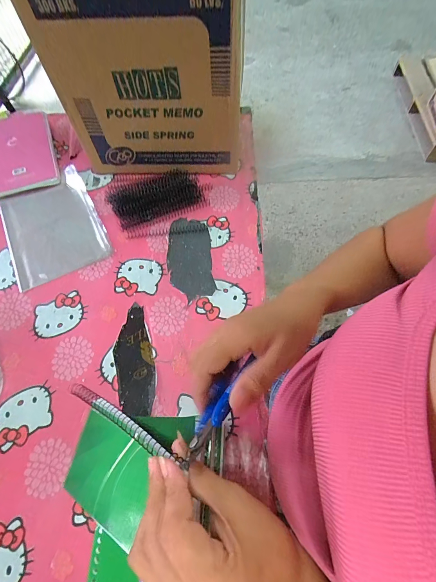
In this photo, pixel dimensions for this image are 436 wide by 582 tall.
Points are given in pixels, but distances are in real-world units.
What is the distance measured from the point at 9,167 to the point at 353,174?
1.846m

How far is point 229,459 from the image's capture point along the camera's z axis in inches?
13.88

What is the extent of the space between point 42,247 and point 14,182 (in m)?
0.186

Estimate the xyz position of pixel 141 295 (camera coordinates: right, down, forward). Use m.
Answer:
(-0.128, 0.011, 0.478)

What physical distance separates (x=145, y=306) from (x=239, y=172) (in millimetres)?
346

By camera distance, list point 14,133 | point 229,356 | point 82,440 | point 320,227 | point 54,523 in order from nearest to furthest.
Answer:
1. point 229,356
2. point 82,440
3. point 54,523
4. point 14,133
5. point 320,227

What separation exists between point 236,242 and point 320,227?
1277 mm

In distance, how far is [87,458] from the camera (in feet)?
0.793

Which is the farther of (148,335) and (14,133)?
(14,133)

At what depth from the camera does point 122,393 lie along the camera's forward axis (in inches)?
15.78

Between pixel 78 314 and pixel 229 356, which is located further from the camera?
pixel 78 314

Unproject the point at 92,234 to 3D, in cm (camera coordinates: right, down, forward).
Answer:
(-23.2, -10.0, 53.3)

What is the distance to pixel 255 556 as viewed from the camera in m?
0.154

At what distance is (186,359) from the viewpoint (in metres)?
0.424

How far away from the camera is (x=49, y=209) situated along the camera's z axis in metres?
0.577

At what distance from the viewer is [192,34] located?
40.5cm

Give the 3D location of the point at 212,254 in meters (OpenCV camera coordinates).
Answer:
(-0.010, -0.060, 0.509)

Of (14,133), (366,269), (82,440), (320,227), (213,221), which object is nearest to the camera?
(82,440)

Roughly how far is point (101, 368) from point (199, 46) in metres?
0.477

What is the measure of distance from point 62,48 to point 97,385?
48.6 cm

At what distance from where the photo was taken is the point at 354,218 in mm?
1673

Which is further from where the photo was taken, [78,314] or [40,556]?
[78,314]

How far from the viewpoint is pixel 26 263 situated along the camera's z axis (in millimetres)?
516
